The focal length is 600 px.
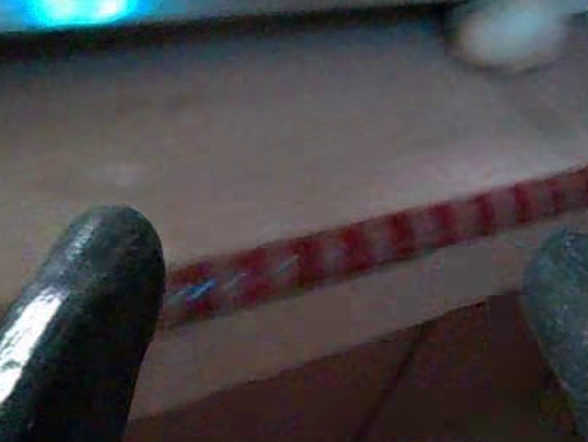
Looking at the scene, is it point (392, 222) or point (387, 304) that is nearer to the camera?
point (392, 222)

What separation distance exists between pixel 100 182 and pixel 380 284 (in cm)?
11.1

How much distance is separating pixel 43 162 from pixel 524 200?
0.576ft

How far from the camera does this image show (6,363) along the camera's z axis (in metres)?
0.062

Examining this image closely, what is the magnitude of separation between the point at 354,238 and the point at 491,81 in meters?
0.114

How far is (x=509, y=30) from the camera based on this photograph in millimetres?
278

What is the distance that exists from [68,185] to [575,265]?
0.156 metres

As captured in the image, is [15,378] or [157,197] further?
[157,197]

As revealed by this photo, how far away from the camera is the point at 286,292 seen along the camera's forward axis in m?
0.214

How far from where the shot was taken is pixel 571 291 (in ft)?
0.279

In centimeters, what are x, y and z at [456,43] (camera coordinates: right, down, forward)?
(7.7, -8.4, 28.1)

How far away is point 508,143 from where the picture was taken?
23.7 cm

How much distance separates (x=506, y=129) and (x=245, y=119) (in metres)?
0.107

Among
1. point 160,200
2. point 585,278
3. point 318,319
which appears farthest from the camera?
point 318,319

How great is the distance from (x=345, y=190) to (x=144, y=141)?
72 millimetres

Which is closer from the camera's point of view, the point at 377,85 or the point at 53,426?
the point at 53,426

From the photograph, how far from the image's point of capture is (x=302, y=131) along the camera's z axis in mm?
223

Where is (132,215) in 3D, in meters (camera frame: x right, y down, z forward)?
(-0.025, -0.001, 0.092)

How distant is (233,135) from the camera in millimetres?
217

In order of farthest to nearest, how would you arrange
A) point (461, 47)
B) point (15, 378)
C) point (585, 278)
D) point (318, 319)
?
1. point (461, 47)
2. point (318, 319)
3. point (585, 278)
4. point (15, 378)

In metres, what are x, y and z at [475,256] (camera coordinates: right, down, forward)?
(0.075, 0.015, 0.244)

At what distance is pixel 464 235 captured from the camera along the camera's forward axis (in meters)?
0.228

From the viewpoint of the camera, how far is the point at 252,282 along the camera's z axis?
7.97 inches
